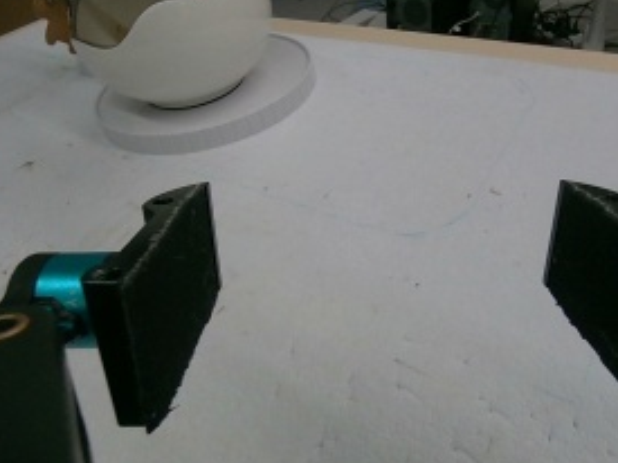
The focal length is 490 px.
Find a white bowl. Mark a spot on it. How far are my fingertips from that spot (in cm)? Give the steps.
Where the fingertips would meet: at (381, 268), depth: about 11.2 cm
White bowl: at (187, 55), depth: about 29.5 cm
Forward = object depth - fingertip depth = 29.5 - 11.2 = 18.3 cm
Right of the fingertips: about -10.3 cm
Down from the fingertips: about -11.9 cm
Straight-line distance = sqrt(forward^2 + right^2 + down^2) = sqrt(18.3^2 + (-10.3)^2 + (-11.9)^2) = 24.1 cm
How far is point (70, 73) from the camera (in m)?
0.460
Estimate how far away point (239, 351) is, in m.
0.204
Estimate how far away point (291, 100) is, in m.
0.342
